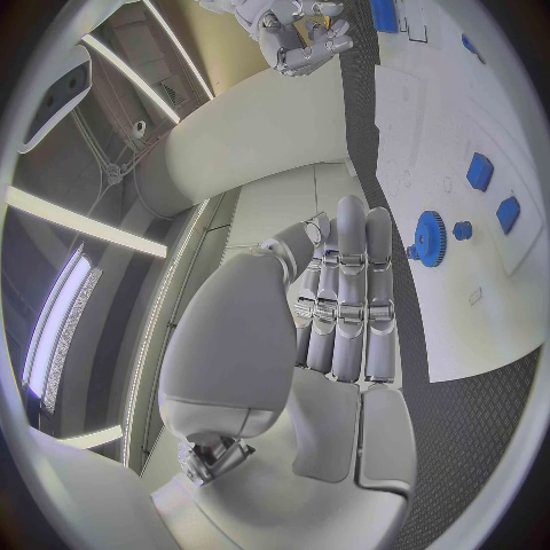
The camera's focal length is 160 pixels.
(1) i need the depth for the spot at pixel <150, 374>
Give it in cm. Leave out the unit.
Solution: 117.4
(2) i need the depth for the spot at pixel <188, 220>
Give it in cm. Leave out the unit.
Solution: 144.3
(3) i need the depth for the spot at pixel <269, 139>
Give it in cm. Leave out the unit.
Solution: 90.8
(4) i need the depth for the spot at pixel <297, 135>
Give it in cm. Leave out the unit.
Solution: 86.9
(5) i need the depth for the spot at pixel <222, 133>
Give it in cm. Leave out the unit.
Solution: 90.2
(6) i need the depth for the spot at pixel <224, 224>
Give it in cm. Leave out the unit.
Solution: 173.0
